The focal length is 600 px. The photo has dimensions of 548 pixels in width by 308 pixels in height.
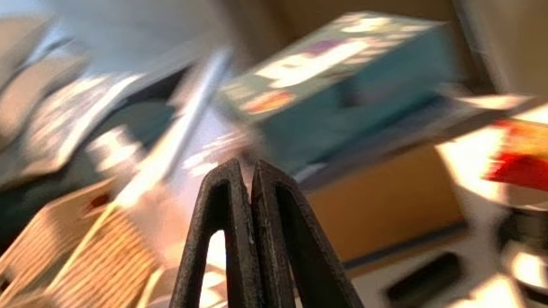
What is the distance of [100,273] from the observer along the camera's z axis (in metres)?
0.927

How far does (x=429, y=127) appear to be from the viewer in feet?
2.556

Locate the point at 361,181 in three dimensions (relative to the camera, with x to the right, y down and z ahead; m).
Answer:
(0.107, 0.036, 0.788)

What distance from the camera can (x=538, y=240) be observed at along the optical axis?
0.691m

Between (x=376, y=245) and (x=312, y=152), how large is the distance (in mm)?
161

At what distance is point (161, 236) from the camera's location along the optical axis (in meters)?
0.935

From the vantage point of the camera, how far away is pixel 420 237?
2.751ft

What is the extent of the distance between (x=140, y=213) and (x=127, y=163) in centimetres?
9.8

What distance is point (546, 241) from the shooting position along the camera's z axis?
68.4cm

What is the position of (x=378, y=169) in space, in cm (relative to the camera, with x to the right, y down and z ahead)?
(12.7, 2.0, 78.4)

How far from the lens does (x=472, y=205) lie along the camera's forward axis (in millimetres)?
858

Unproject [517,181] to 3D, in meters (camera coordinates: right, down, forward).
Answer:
(0.247, 0.030, 0.658)

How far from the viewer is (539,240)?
0.689 meters

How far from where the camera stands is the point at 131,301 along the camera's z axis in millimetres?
971
